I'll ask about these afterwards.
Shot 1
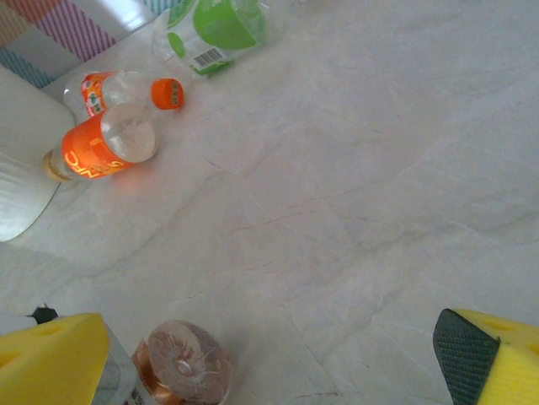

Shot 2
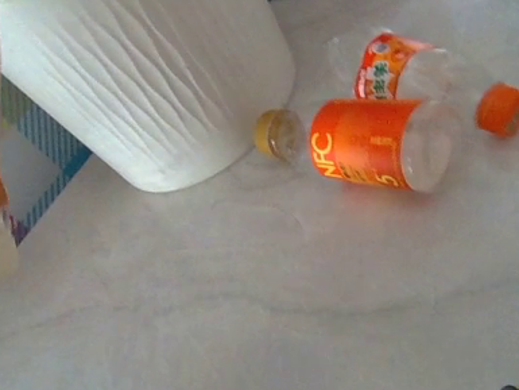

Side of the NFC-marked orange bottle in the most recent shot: right.
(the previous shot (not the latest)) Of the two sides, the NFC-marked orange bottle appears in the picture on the left.
